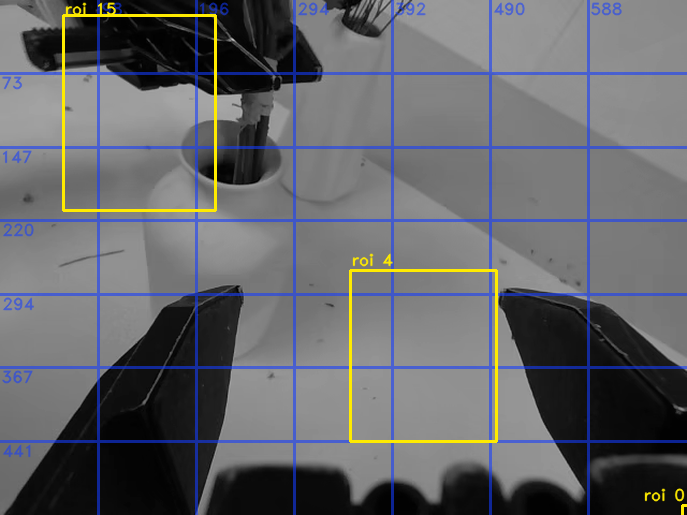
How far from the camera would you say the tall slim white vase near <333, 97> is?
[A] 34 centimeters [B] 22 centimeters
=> [A] 34 centimeters
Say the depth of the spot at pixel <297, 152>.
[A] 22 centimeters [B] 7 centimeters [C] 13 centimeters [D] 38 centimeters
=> [D] 38 centimeters
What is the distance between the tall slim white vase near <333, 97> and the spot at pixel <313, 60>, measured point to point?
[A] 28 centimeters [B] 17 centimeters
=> [B] 17 centimeters
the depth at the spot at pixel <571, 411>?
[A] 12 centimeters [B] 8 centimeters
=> [B] 8 centimeters
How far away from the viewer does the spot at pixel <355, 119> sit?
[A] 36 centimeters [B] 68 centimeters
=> [A] 36 centimeters
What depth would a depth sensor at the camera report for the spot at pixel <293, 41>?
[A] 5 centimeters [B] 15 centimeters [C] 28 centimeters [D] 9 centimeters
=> [B] 15 centimeters
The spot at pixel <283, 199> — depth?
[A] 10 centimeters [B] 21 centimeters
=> [B] 21 centimeters
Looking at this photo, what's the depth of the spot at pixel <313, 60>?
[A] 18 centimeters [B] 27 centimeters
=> [A] 18 centimeters
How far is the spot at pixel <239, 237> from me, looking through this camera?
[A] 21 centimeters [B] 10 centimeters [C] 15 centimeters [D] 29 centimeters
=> [A] 21 centimeters
